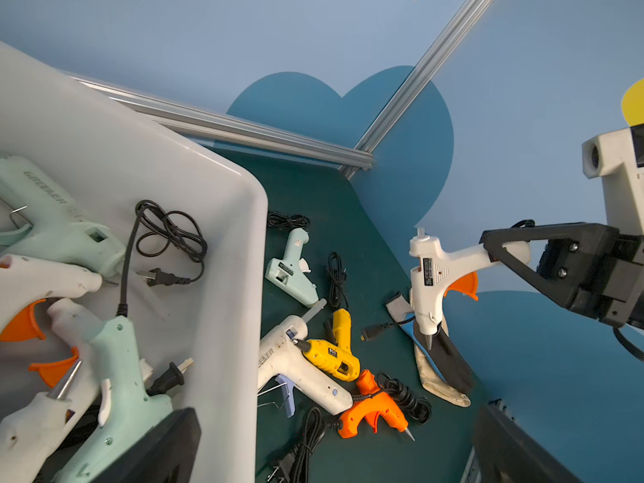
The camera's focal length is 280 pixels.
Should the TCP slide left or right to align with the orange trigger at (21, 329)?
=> left
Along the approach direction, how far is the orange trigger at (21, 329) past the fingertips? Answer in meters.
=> 0.114
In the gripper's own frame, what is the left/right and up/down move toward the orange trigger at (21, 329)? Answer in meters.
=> 0.257 left and 0.067 down
